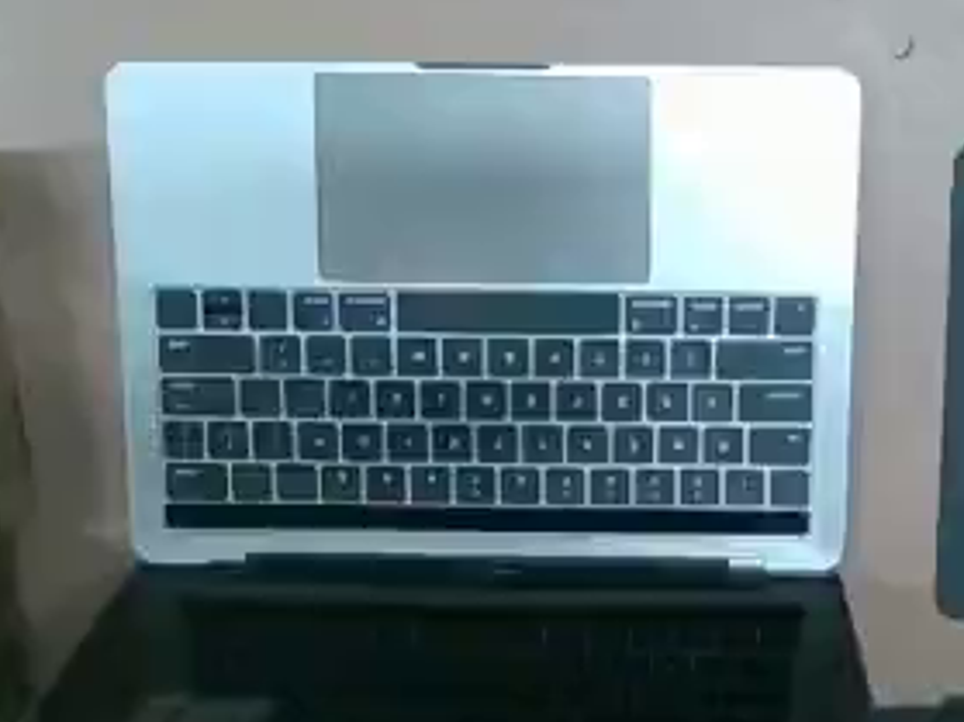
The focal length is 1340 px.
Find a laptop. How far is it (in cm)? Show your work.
Location: (488, 340)
Edges: (129, 466), (848, 466)
Apparent size = 848 - 129 = 719 px
True size ~ 30.6 cm
Distance from the camera = focal length * true size / apparent size = 1340 * 30.6 / 719 = 57.0 cm
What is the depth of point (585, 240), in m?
0.551
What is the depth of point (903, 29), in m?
0.541
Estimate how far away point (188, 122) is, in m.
0.542
